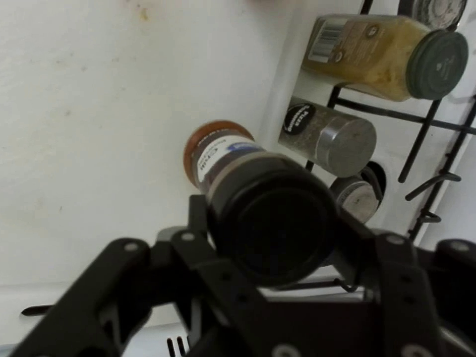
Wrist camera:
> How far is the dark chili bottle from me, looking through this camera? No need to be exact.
0.17 m.
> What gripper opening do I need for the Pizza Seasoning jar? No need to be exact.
0.04 m.
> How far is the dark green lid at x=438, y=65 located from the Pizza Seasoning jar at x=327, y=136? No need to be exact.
0.08 m.
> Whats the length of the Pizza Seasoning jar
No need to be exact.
0.07 m.
